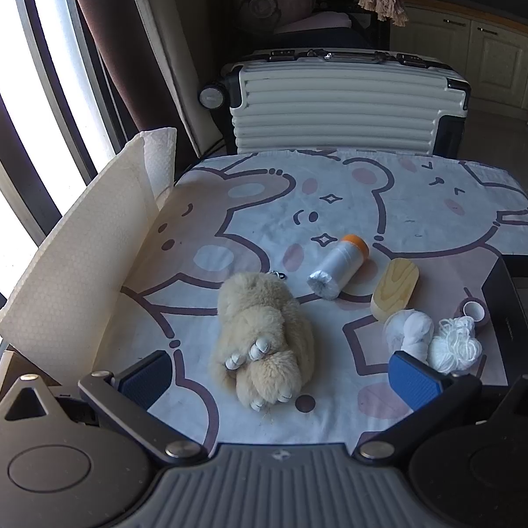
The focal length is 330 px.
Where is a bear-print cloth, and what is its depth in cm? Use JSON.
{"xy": [264, 211], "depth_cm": 53.6}
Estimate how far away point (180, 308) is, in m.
0.431
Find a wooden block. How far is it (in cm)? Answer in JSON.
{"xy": [391, 294], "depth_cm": 38.1}
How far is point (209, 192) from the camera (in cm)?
59.1
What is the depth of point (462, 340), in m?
0.311
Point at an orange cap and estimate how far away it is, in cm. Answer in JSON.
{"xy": [358, 241], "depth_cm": 41.8}
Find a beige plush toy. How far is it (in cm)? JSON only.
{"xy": [262, 354], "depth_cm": 31.0}
